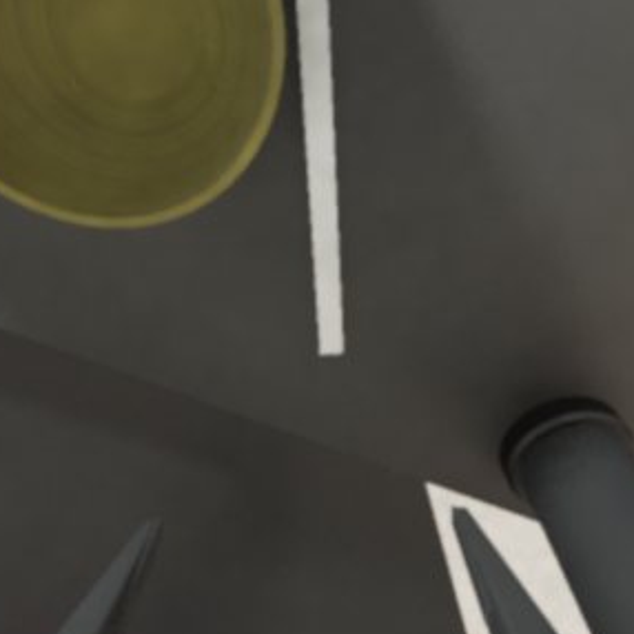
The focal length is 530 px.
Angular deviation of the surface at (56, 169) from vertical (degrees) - 23 degrees
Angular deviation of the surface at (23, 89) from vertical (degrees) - 40 degrees
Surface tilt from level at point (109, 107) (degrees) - 39 degrees
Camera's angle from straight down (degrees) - 28 degrees
